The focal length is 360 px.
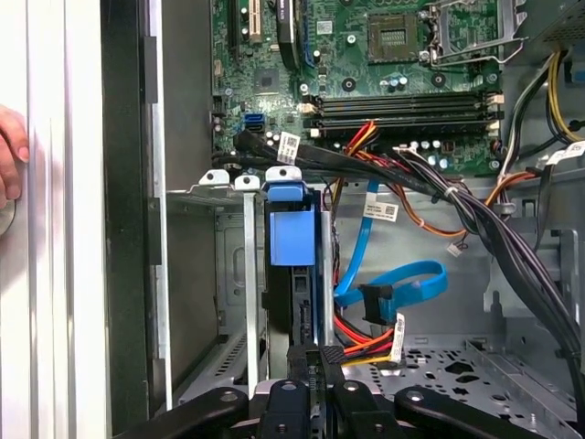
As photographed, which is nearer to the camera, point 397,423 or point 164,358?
point 397,423

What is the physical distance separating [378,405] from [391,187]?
0.185 metres

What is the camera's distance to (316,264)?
0.601ft

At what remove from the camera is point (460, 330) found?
12.58 inches

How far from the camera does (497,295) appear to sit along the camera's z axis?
0.261m

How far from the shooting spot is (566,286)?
0.968 feet

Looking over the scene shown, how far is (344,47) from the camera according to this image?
311 millimetres

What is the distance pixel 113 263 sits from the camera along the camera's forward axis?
6.55 inches

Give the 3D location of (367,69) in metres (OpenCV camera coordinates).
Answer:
(0.067, -0.132, 0.309)

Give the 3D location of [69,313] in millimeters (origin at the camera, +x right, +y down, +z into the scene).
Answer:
(-219, 89, 357)

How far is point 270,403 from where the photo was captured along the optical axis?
100 mm

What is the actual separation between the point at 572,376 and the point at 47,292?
1.398 ft

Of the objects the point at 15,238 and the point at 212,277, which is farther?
the point at 15,238

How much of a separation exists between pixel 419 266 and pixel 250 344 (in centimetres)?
10.2

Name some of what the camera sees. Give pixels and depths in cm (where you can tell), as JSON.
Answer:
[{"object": "cables", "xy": [513, 248]}, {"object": "blue-framed disk", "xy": [292, 232], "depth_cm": 17.5}]

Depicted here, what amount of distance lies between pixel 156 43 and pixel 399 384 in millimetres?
254

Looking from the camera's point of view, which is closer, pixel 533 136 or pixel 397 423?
pixel 397 423

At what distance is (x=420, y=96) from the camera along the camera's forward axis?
0.298m
